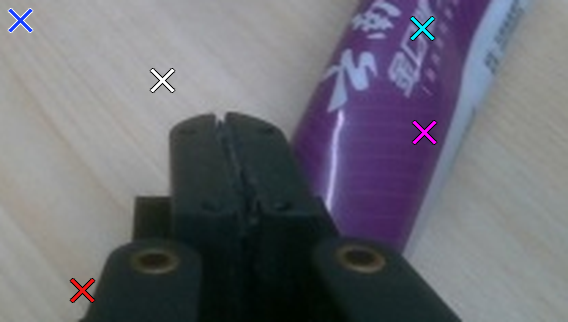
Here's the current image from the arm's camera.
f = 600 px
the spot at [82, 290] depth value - 125 millimeters
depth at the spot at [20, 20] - 142 millimeters
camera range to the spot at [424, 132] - 136 millimeters
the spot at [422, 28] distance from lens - 140 millimeters
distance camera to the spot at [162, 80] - 143 millimeters
